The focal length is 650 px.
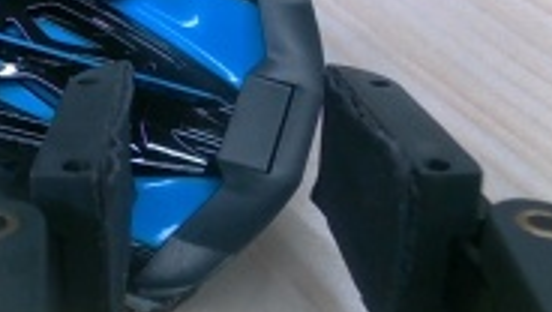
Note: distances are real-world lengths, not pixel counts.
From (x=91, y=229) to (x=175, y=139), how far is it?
27 millimetres

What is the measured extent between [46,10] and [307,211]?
0.066m

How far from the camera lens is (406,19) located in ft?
0.529

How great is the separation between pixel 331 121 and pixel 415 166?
2.2 centimetres

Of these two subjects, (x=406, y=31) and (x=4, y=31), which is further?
(x=406, y=31)

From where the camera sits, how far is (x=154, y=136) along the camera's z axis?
0.308ft

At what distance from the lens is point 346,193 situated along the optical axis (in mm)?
95

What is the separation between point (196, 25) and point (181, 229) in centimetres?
3.3

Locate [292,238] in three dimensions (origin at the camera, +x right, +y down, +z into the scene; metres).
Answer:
(0.003, 0.016, 0.134)

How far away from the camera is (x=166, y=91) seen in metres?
0.096

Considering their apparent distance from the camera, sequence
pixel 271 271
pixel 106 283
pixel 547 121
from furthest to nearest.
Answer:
pixel 547 121 > pixel 271 271 > pixel 106 283

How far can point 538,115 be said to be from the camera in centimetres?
15.2

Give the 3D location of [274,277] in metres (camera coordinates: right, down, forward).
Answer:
(-0.001, 0.023, 0.130)

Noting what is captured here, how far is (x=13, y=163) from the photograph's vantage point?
0.090 meters

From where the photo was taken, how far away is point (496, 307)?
7.2cm

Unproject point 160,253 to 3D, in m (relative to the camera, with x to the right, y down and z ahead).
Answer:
(-0.016, 0.013, 0.089)

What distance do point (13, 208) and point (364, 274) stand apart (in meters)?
0.047

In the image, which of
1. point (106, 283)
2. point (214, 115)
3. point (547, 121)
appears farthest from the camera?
point (547, 121)

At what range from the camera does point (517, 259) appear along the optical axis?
0.068 meters

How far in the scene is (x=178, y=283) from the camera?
0.292 feet

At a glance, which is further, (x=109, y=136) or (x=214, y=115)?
(x=214, y=115)

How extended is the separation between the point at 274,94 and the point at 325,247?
4.7cm

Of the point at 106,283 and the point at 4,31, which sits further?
the point at 4,31
